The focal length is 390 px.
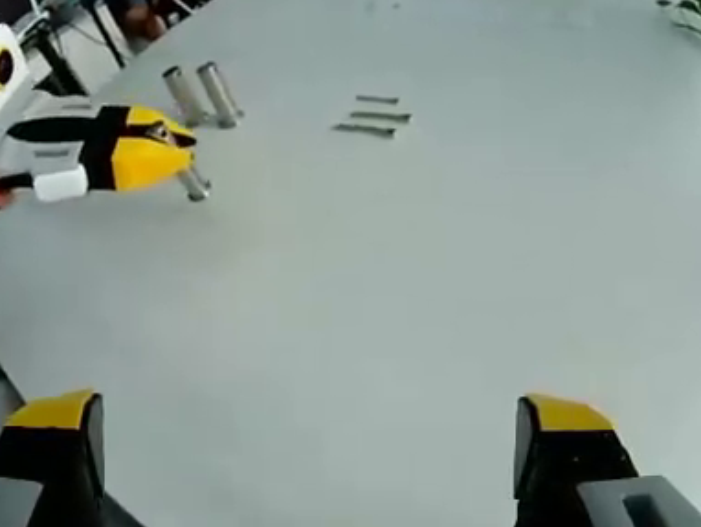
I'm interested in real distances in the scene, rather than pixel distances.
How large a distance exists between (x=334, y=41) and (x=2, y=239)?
0.48 metres

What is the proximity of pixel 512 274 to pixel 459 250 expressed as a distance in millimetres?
34

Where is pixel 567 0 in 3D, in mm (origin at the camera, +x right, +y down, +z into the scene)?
(326, -349, 390)

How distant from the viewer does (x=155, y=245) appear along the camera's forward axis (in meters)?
0.27

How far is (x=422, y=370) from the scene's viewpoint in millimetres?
184

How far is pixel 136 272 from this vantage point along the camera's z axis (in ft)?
0.84

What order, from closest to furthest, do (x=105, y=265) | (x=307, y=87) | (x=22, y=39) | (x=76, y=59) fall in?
(x=105, y=265)
(x=307, y=87)
(x=22, y=39)
(x=76, y=59)

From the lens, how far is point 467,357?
183mm

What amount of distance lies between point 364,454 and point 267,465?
0.154 ft

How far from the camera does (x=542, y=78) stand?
0.30 meters

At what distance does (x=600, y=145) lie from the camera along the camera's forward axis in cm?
23.9

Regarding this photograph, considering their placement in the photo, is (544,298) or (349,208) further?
(349,208)

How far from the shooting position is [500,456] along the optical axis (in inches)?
5.99

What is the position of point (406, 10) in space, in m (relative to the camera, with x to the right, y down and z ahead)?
(0.085, -0.325, 0.428)

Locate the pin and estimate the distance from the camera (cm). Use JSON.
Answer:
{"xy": [195, 182], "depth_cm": 27.2}

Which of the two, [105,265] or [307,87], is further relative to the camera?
[307,87]

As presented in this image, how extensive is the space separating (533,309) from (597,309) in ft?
0.13

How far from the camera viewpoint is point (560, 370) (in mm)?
167

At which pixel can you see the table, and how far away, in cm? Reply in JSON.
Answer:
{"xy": [450, 257], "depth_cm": 21.6}
